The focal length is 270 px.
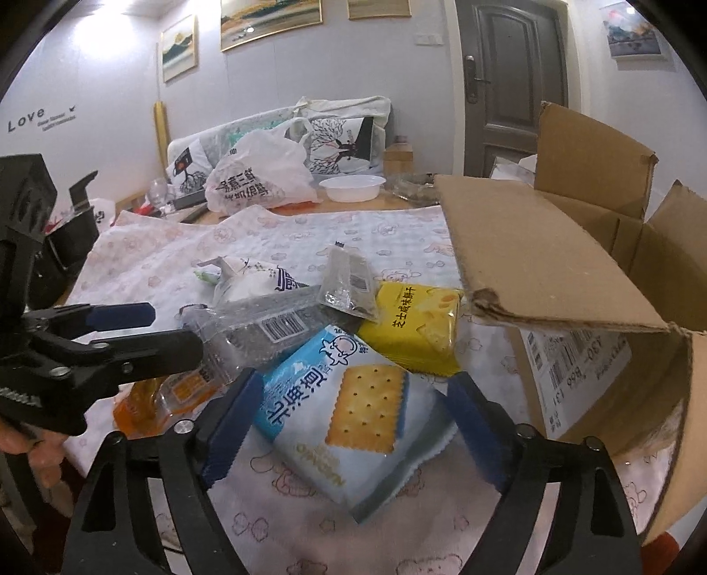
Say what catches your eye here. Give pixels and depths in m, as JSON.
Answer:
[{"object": "open cardboard box", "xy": [575, 283], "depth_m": 0.056}, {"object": "yellow cracker pack", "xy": [416, 327], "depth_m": 0.193}]

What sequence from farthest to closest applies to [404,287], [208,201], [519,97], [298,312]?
[519,97] → [208,201] → [404,287] → [298,312]

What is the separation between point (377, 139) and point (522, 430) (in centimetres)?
167.0

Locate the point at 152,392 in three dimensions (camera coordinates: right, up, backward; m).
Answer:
(-0.144, -0.065, -0.150)

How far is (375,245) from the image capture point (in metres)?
0.35

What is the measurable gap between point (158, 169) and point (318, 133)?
152.6cm

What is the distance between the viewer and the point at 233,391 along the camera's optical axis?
0.09 meters

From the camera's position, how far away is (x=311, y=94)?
1409mm

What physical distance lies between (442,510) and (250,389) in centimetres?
11.1

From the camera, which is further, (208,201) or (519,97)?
(519,97)

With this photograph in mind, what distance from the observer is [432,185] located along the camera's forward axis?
543mm

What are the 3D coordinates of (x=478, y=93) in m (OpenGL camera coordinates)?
(0.904, 1.480, -1.352)

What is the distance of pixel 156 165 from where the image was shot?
5.523ft

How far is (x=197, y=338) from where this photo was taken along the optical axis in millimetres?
109

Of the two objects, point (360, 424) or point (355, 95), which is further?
point (355, 95)

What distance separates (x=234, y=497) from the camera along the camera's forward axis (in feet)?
0.36

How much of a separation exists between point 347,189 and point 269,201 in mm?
155

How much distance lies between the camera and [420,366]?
7.07 inches
